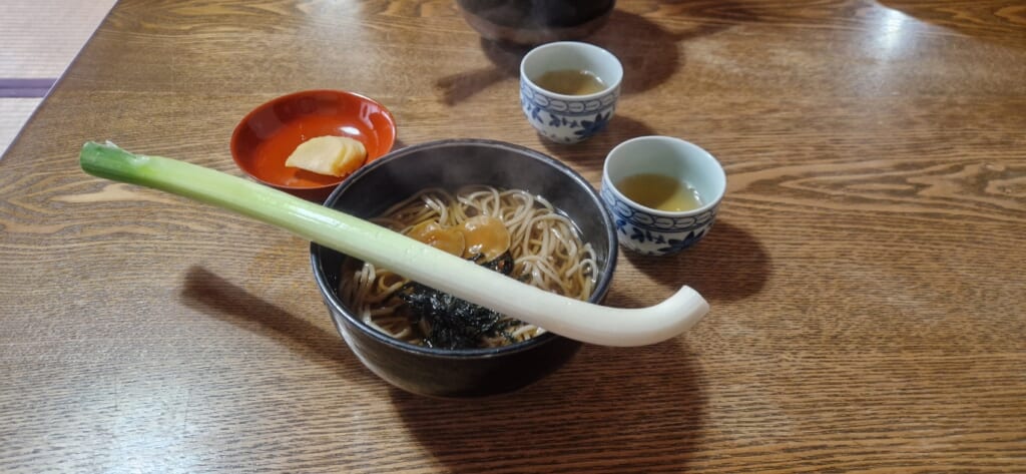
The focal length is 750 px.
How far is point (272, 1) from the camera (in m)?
0.709
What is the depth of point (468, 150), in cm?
43.9
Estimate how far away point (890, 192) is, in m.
0.532
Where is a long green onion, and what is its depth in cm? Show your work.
Pixel: (398, 250)
Opposite edges: (85, 152), (680, 332)
Size in pixels = √((680 - 85)² + (332 - 152)²) = 622 px
True size ≈ 30.0 cm
Distance = focal length · true size / size in pixels = 750 · 30.0 / 622 = 36.2 cm
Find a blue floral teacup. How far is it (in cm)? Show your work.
Pixel: (661, 192)
Opposite edges: (602, 173), (716, 210)
Size in pixels = √((716 - 602)² + (210 - 173)²) = 120 px
True size ≈ 7.9 cm
Distance = focal length · true size / size in pixels = 750 · 7.9 / 120 = 49.4 cm
